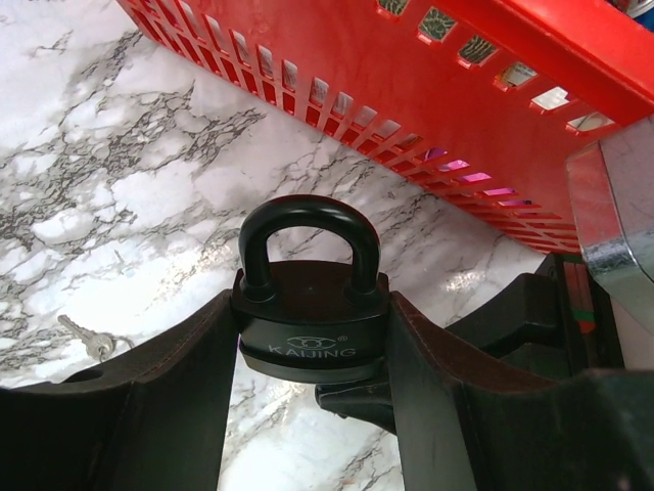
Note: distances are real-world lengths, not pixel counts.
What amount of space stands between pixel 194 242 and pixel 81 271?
0.081m

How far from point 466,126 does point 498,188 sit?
8.6 centimetres

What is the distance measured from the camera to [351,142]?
0.973 feet

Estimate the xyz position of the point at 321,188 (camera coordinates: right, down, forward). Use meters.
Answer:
(-0.007, -0.048, 0.316)

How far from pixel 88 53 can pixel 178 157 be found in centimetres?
9.7

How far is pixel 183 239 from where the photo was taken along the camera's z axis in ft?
0.974

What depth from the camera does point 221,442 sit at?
0.119 meters

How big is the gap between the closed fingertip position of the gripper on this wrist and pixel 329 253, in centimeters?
16.8

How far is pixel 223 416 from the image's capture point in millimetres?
121

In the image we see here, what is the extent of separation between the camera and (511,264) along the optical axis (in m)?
0.344

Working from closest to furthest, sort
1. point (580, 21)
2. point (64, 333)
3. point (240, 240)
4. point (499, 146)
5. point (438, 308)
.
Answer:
point (580, 21) < point (240, 240) < point (499, 146) < point (64, 333) < point (438, 308)

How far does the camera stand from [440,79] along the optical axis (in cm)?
15.1

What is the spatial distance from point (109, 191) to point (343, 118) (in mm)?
178

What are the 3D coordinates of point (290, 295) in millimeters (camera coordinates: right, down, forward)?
(-13, 15, 135)

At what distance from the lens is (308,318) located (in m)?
0.127

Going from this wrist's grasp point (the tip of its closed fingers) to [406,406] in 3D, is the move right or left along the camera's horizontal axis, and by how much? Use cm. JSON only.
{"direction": "right", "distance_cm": 2.7}

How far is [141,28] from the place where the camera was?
269 mm

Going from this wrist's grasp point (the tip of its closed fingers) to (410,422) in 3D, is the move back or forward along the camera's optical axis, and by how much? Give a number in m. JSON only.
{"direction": "back", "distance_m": 0.048}

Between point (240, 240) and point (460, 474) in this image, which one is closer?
point (460, 474)

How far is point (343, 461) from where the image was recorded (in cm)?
31.6

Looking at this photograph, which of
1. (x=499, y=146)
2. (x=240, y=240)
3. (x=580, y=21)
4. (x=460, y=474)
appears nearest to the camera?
(x=460, y=474)

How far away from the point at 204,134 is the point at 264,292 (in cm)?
20.9

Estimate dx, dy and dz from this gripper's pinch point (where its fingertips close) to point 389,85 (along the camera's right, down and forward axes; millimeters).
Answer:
(33, -91, 25)

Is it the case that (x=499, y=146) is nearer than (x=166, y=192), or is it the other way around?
(x=499, y=146)

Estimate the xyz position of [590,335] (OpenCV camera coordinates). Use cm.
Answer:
(8.4, 2.7, 12.8)

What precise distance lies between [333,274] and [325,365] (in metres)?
0.032
